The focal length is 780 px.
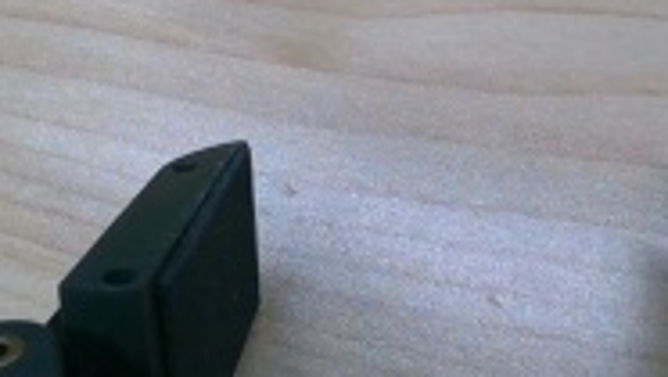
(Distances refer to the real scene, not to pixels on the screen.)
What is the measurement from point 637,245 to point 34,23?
10.3 cm

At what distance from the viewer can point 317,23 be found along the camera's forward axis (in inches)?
5.16

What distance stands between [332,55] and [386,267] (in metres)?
0.038

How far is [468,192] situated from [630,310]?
28 millimetres

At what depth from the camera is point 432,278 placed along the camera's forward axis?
0.109 metres

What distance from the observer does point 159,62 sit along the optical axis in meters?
0.130

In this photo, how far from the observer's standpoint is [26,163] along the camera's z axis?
123 millimetres

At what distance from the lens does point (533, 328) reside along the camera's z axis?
0.342 feet

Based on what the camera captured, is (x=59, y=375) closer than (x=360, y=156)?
Yes

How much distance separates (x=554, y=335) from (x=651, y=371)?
14 millimetres

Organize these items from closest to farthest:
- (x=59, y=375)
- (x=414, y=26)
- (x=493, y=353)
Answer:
1. (x=59, y=375)
2. (x=493, y=353)
3. (x=414, y=26)

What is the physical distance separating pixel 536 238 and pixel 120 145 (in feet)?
0.211

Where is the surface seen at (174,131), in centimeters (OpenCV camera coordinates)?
(-2.4, -0.9, 12.3)

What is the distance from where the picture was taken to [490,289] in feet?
0.352

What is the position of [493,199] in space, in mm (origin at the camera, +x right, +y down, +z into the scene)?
(24, 2, 114)

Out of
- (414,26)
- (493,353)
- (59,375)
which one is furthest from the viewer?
(414,26)

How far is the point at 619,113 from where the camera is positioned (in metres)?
0.119

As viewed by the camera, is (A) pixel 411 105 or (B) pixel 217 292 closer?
(B) pixel 217 292

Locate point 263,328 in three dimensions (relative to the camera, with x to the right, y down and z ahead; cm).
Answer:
(-0.9, 1.9, 10.8)

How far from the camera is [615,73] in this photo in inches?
4.82

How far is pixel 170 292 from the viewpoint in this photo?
69 mm

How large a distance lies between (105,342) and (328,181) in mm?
54

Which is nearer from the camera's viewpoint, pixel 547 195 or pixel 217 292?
pixel 217 292
